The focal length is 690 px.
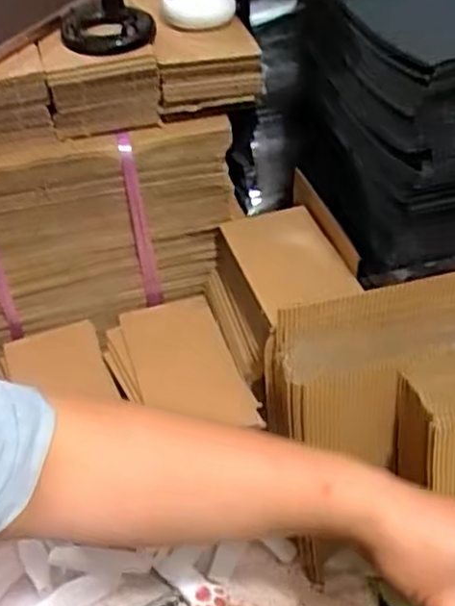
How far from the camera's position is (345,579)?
57.3 centimetres

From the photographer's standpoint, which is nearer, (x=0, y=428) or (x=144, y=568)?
(x=0, y=428)

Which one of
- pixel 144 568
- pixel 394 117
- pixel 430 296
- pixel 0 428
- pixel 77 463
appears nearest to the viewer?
pixel 0 428

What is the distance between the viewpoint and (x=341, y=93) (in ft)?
1.754

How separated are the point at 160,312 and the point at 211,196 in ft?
0.371

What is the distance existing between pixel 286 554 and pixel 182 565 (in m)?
0.091

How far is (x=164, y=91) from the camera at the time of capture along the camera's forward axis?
533 millimetres

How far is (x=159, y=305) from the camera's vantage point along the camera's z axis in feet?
2.115

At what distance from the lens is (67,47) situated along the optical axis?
515 mm

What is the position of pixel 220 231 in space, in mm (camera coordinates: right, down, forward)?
(-6, -63, 630)

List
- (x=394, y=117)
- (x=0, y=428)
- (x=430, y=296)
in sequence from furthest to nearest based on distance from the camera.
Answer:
(x=430, y=296)
(x=394, y=117)
(x=0, y=428)

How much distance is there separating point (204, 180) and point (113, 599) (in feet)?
1.200

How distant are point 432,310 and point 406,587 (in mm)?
197

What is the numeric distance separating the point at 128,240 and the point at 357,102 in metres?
0.218

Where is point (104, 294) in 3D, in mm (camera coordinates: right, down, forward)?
(-112, -7, 630)

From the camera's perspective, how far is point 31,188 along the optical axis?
1.794 feet

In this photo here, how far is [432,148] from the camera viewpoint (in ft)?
1.420

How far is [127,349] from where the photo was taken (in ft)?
1.945

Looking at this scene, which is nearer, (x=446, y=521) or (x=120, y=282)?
(x=446, y=521)

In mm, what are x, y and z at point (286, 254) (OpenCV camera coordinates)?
(53, -43, 633)

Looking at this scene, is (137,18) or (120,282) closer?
(137,18)

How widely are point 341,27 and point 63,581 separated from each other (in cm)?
49.9

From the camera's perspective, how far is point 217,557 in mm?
587
